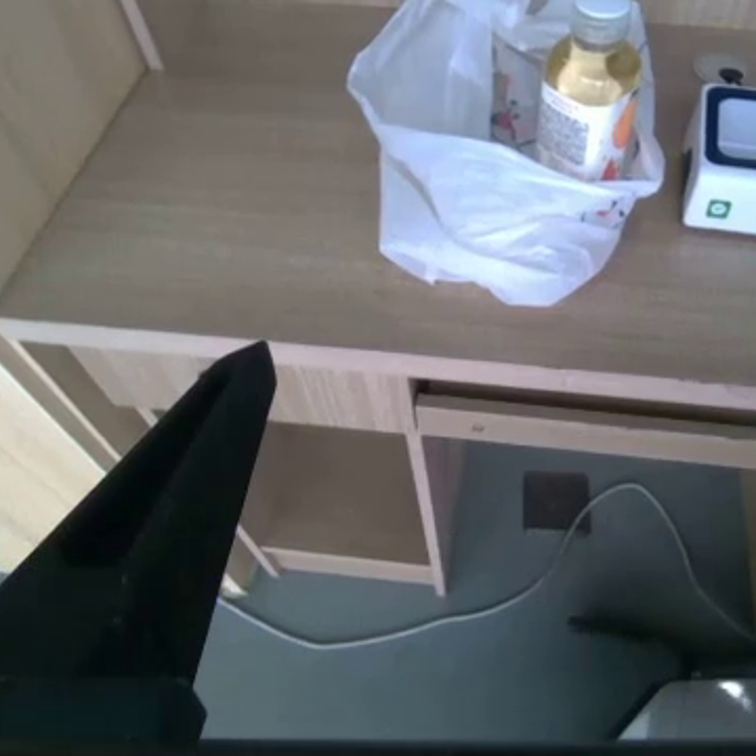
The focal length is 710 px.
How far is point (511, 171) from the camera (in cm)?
46.8
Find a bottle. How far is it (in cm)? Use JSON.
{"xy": [593, 66], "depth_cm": 45.8}
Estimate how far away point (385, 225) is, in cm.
51.6
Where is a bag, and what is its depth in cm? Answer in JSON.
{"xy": [496, 223], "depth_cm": 48.1}
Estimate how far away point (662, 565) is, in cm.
111.8
